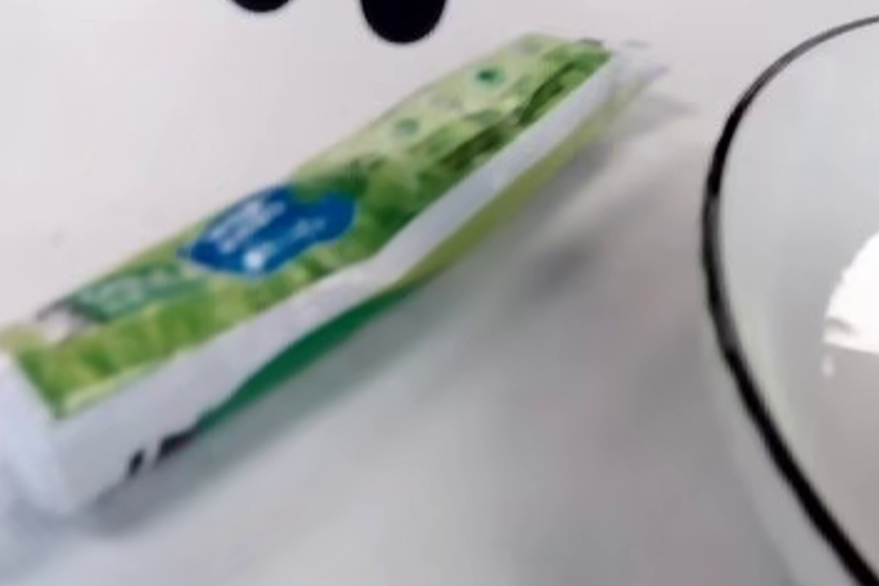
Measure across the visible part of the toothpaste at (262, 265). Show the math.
Real size ≈ 2.6 cm
Opposite edges: (227, 209), (312, 346)
Size in the image = √((312 − 227)² + (346 − 209)²) = 161 px
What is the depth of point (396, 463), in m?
0.15
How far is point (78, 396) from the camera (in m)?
0.13
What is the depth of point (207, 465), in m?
0.15
